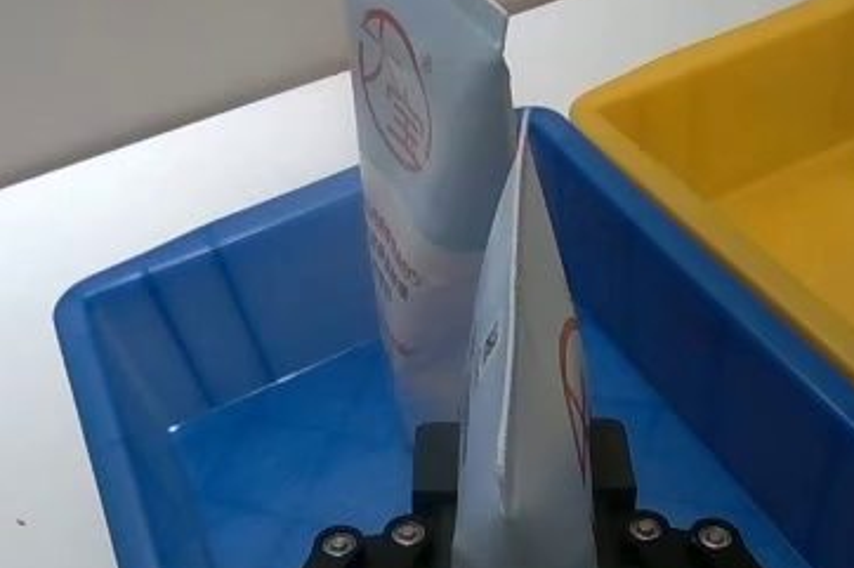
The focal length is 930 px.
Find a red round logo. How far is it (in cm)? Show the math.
Position in the image: (390, 78)
Opposite edges: (374, 11), (414, 171)
Apparent span = √((414 − 374)² + (171 − 11)²) = 165 px
True span ≈ 3.8 cm
Depth = focal length × true span ÷ apparent span = 930 × 3.8 ÷ 165 = 21.4 cm
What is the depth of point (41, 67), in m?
0.420
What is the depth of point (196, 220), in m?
0.408
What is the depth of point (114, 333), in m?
0.292
